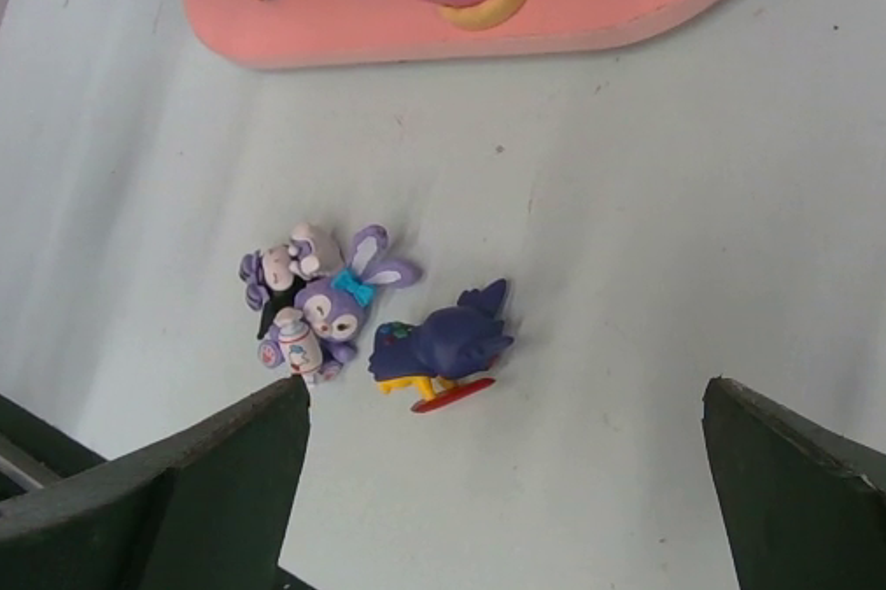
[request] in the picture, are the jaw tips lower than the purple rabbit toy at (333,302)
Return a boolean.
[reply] true
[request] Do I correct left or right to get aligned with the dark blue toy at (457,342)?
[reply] left
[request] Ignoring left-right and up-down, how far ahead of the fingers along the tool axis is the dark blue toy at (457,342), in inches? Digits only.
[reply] 3.9
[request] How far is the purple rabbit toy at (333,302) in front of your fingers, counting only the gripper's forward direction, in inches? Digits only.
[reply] 5.6
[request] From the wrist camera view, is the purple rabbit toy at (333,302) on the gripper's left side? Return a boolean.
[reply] true
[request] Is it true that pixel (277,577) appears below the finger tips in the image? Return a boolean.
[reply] true
